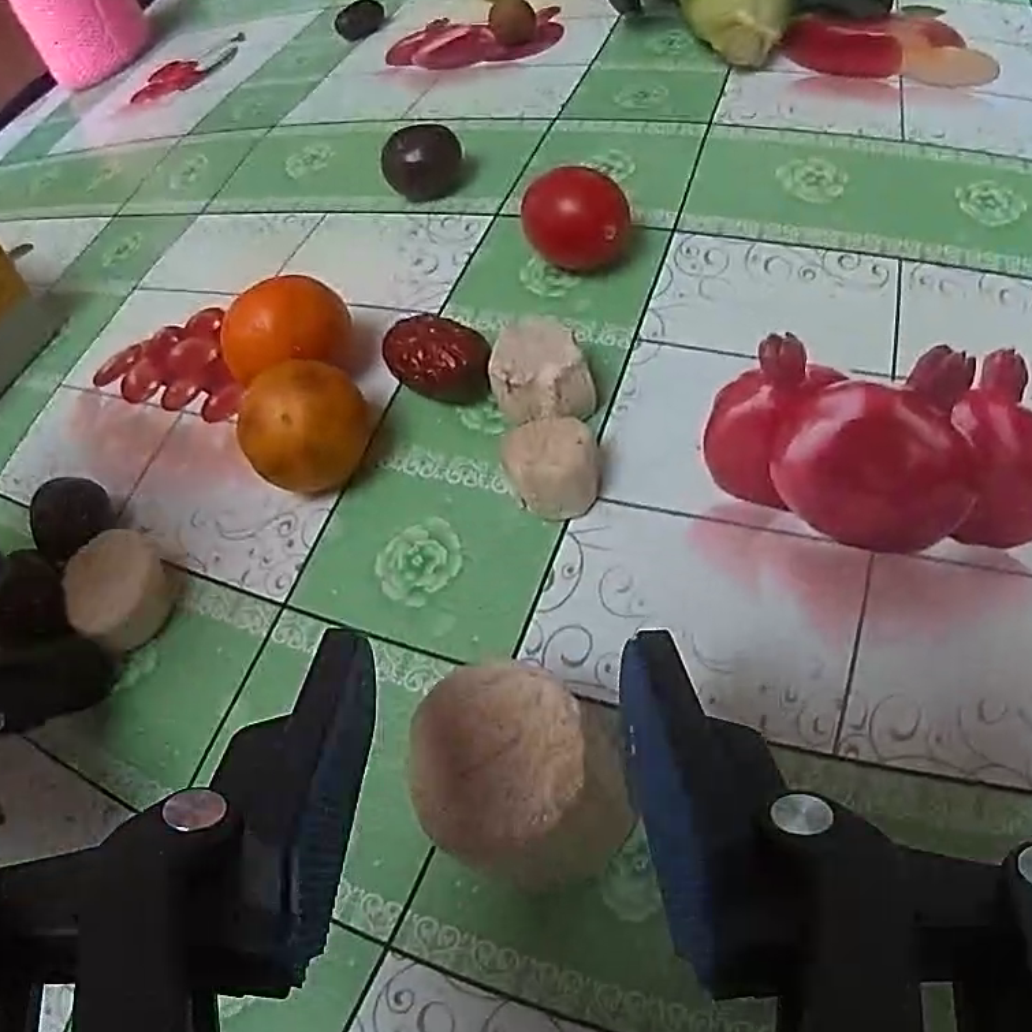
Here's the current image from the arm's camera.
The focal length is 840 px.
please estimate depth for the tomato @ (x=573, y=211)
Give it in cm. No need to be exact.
roughly 22 centimeters
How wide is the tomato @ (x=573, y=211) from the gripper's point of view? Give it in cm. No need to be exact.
roughly 3 centimeters
